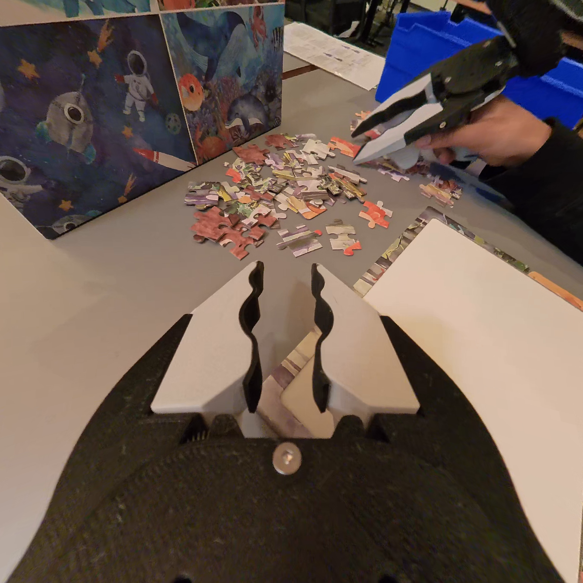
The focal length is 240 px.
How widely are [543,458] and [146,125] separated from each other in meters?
0.39

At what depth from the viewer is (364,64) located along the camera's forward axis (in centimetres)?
53.5

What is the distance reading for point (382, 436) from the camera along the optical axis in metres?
0.06

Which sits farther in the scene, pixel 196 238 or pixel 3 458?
pixel 196 238

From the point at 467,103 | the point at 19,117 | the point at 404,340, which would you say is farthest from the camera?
the point at 467,103

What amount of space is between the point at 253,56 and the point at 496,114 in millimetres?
263

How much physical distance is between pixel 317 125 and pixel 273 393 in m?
0.37

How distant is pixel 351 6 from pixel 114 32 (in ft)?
7.84

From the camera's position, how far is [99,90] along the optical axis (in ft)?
0.56

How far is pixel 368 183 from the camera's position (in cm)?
30.4

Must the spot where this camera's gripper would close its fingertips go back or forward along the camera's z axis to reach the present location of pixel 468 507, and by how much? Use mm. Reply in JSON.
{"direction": "back", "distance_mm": 109}

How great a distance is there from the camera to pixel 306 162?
305mm

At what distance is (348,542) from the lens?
4.0 cm

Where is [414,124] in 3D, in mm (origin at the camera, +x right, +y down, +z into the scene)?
(134, -181, 266)

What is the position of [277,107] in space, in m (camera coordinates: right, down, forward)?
(-0.018, -0.239, 0.319)

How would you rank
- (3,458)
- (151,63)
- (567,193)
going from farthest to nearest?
(567,193)
(151,63)
(3,458)

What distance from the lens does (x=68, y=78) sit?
15.5 centimetres

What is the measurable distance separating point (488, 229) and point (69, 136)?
41.2 centimetres

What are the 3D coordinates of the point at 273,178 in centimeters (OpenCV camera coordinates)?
(-2.1, -12.9, 27.8)

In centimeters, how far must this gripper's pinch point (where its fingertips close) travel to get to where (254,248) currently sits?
8.0

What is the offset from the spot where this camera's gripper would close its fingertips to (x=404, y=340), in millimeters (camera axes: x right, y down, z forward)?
(39, 31, -68)

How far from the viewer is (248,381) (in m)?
0.07

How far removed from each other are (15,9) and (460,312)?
0.35 m

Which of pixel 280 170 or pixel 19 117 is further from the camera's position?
pixel 280 170

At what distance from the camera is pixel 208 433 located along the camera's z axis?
64 millimetres

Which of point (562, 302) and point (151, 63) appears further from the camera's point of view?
point (562, 302)

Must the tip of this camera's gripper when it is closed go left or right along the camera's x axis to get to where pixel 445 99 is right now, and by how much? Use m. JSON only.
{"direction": "right", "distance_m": 0.162}
